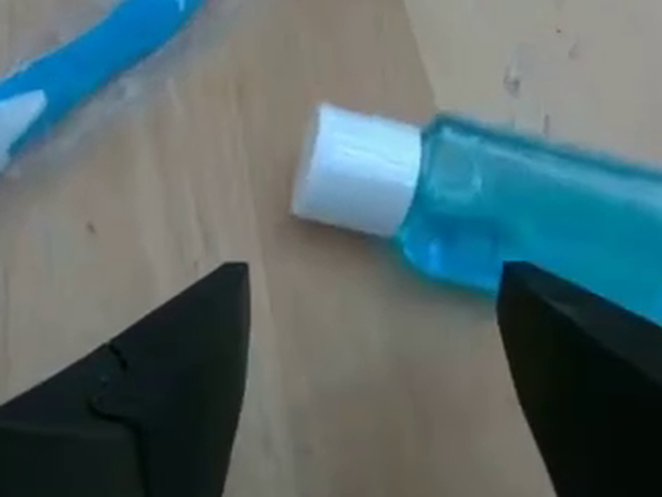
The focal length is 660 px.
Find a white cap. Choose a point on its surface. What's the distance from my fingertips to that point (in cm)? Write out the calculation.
Where the fingertips would meet: at (374, 286), depth ~ 10.9 cm
White cap: at (359, 161), depth ~ 12.2 cm
Ahead = object depth - fingertip depth = 12.2 - 10.9 = 1.3 cm
Right of the fingertips ~ -0.2 cm
Down from the fingertips ~ -2.1 cm
Straight-line distance = sqrt(ahead**2 + right**2 + down**2) = sqrt(1.3**2 + (-0.2)**2 + (-2.1)**2) = 2.5 cm
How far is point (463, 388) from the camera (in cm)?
12.8
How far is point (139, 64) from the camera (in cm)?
14.2
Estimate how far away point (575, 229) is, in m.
0.125
